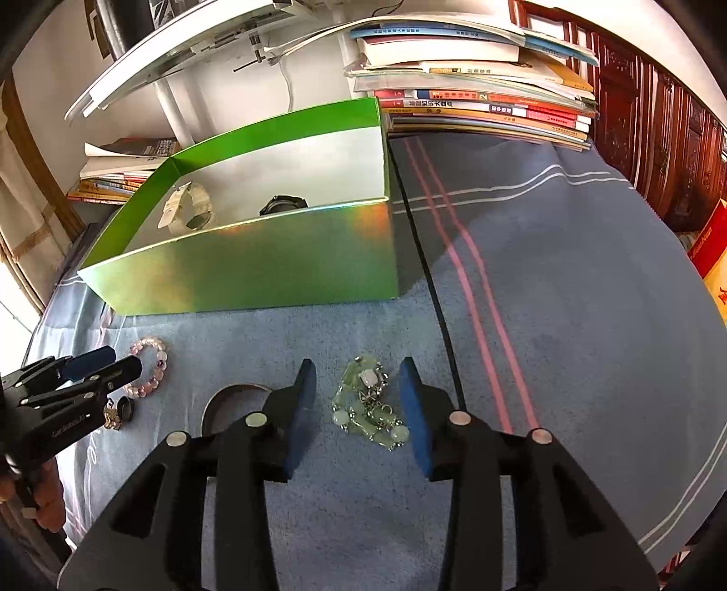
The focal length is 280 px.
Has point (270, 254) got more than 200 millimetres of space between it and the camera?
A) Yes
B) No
B
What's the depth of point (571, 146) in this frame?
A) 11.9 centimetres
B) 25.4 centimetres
B
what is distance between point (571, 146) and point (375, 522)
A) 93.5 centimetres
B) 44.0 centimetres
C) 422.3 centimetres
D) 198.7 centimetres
B
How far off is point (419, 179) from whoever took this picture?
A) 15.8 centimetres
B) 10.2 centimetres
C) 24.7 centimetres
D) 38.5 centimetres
C
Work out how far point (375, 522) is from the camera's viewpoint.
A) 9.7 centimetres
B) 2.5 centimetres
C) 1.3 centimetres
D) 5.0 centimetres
A
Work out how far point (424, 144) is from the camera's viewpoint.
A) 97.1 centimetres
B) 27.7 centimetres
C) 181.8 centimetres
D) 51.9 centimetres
B
